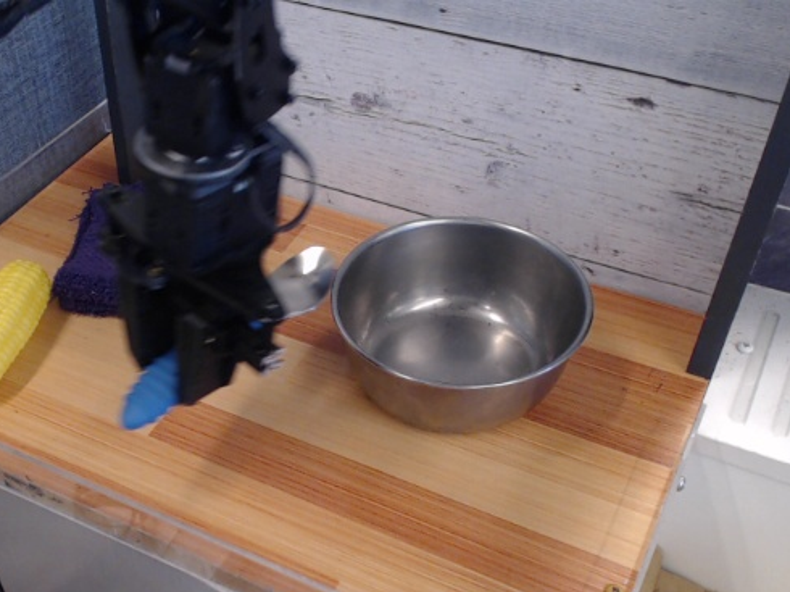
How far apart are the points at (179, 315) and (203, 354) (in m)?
0.051
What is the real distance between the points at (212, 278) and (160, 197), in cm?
3.5
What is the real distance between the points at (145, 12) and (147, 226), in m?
0.080
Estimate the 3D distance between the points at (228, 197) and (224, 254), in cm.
2.5
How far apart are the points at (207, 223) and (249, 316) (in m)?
0.046
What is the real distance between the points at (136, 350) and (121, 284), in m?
0.032
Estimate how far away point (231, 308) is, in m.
0.371
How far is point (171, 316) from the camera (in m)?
0.419
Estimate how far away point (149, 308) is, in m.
0.404
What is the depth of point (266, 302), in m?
0.358
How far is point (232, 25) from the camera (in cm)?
34.0
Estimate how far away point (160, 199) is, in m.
0.356
